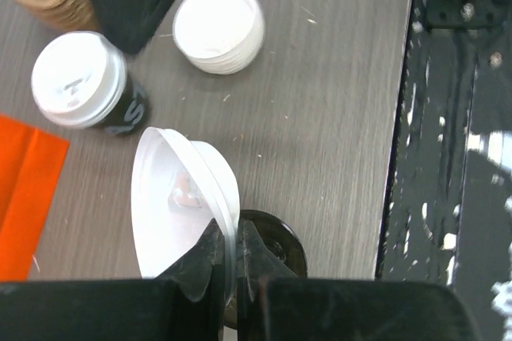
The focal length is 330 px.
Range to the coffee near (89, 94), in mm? Approximately 283 millimeters.
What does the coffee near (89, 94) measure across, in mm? It measures about 86 millimeters.
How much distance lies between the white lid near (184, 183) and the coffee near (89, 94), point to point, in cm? I get 18.1 centimeters.
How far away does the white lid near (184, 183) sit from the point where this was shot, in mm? Roughly 154 millimeters.
